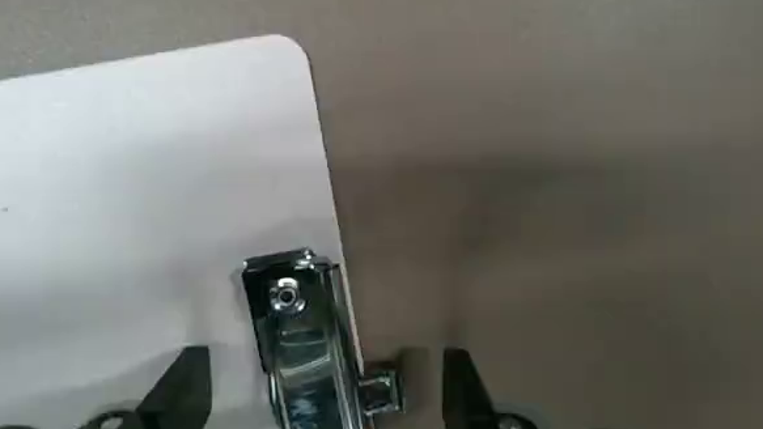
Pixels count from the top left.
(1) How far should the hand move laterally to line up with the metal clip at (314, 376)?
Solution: 0.003 metres left
